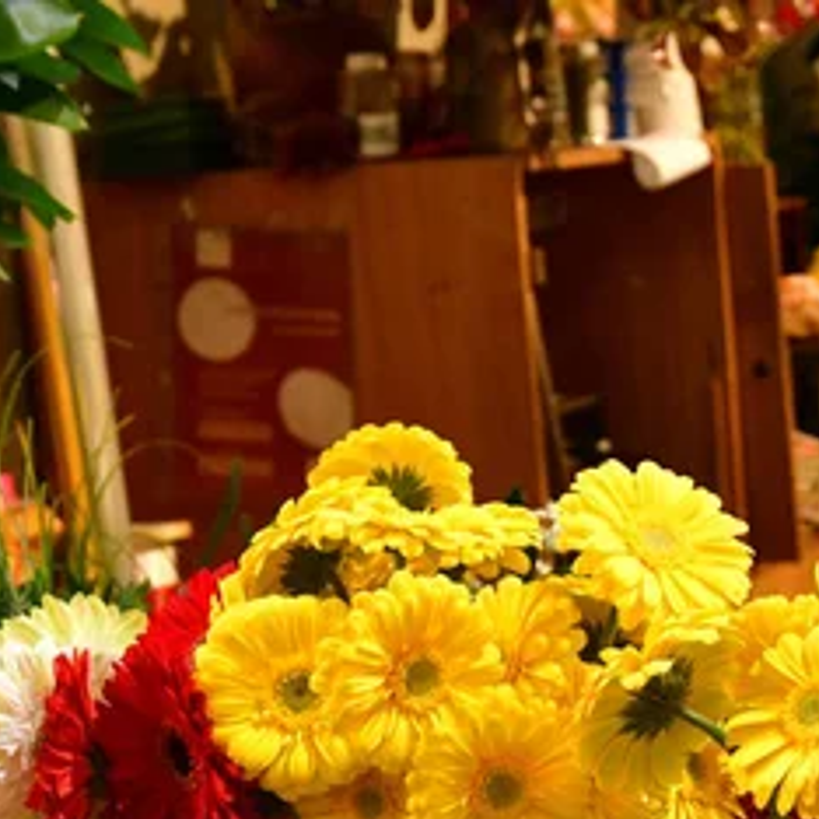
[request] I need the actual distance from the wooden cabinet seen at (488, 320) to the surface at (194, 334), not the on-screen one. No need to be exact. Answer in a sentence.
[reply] They're about 0.3 m apart.
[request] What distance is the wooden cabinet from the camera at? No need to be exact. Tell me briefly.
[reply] 3.8 m.
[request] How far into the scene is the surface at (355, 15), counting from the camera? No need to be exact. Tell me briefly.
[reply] Roughly 3.8 m from the viewpoint.
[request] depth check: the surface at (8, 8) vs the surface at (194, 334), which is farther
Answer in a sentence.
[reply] That would be the surface at (194, 334).
